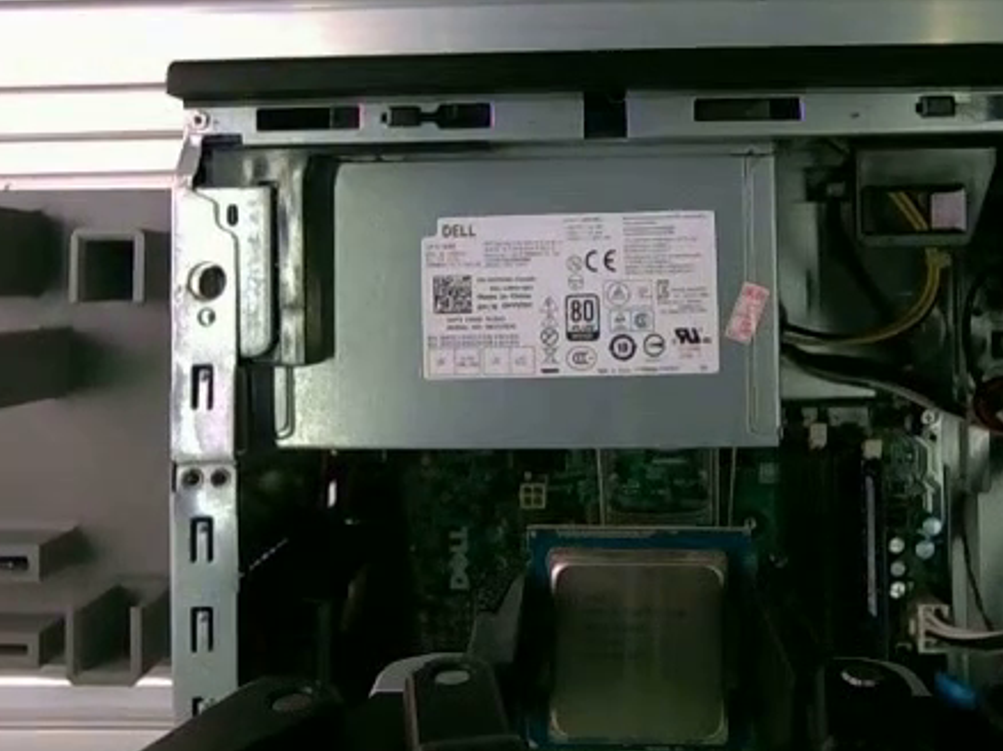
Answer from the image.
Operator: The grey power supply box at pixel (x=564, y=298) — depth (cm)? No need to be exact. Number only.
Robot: 24
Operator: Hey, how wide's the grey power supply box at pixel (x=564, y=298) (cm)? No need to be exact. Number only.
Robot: 8
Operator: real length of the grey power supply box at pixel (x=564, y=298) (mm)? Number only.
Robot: 116
